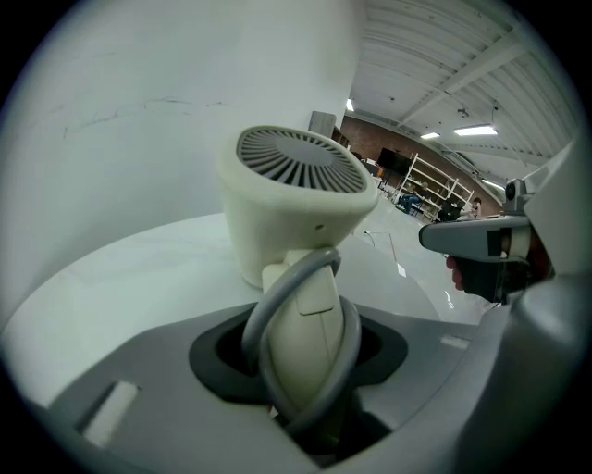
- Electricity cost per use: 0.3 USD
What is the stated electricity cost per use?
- The stated electricity cost per use is 0.3 USD.
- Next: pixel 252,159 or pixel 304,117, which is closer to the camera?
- Pixel 252,159.
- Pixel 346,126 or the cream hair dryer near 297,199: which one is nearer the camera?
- The cream hair dryer near 297,199.
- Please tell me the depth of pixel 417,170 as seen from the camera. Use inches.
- 168.5 inches.
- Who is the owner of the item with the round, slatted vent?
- The photograph does not show who owns that item, so this cannot be determined.
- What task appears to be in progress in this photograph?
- A gripper appears to be handling a hair dryer that has its cord wrapped around the handle.
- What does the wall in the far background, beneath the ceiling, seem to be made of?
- It seems to be made of reddish-brown brick.
